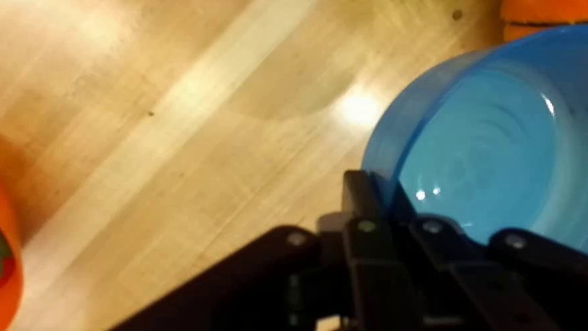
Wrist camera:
distance from camera to the table seen at x=230, y=192 (centimeters) = 29.6
lens-to-point x=14, y=257 distance (centimeters) = 24.7
which nearer point x=129, y=143 vs point x=498, y=178 = point x=498, y=178
camera depth of point x=202, y=295 (centimeters) = 9.8
nearer the camera, point x=263, y=186 or point x=1, y=25 = point x=1, y=25
range to point x=354, y=131 (centimeters) = 30.1
distance point x=129, y=143 to the table seen at x=230, y=192 (centimeters) = 6.5
estimated 3D distance, point x=14, y=257 to point x=263, y=186 (centimeters) = 13.8
